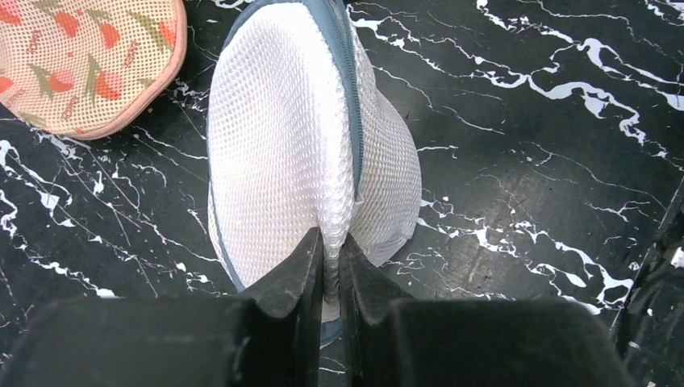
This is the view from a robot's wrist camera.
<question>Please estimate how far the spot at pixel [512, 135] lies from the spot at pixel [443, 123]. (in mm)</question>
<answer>55</answer>
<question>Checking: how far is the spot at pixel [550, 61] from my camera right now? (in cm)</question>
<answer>28.5</answer>
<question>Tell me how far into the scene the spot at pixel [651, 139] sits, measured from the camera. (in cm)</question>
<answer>26.6</answer>
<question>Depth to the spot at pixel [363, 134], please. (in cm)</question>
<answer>12.5</answer>
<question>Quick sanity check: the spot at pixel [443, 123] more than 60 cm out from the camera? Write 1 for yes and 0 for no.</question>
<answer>0</answer>
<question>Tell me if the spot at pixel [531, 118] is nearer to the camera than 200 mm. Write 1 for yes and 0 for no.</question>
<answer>0</answer>
